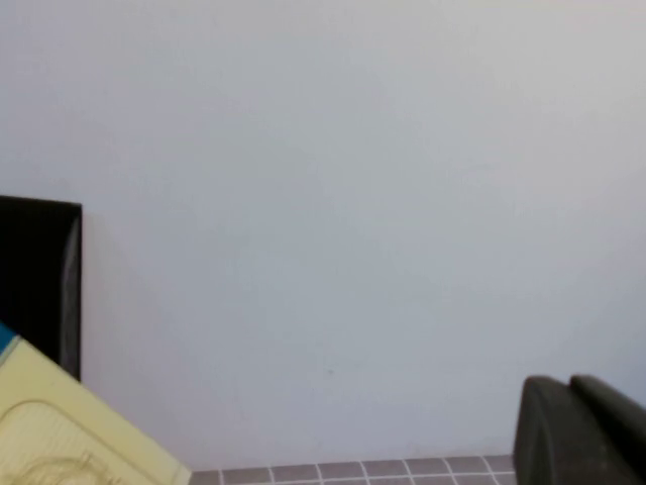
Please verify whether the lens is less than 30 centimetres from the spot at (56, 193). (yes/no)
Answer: no
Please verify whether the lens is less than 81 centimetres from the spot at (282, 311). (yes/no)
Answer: yes
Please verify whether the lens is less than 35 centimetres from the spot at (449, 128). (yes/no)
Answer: no
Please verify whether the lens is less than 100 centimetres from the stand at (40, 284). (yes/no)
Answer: yes
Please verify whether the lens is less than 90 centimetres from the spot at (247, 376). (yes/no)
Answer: yes
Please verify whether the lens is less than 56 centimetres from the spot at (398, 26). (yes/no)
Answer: yes
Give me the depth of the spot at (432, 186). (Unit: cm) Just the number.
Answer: 48.0
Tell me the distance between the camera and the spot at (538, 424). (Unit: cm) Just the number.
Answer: 10.4
